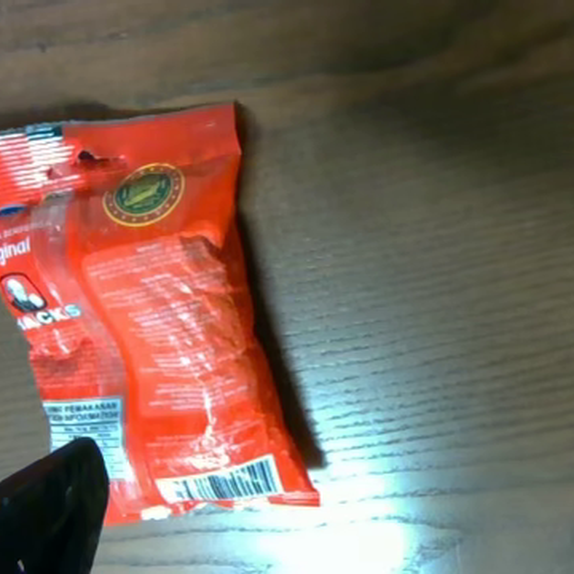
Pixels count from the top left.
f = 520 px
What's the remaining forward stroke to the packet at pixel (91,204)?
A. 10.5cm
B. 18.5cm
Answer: A. 10.5cm
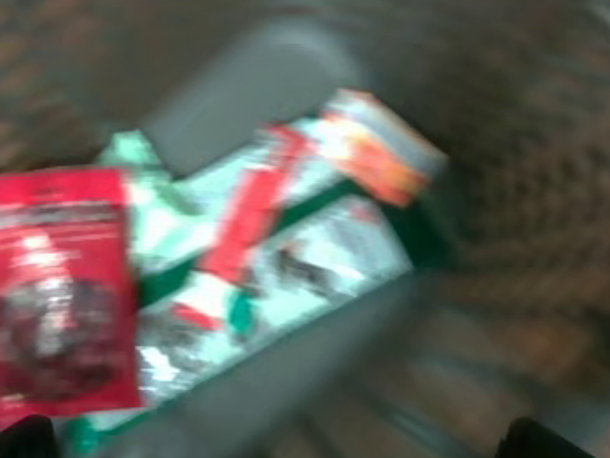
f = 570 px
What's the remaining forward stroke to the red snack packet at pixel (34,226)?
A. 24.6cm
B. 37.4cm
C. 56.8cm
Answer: A. 24.6cm
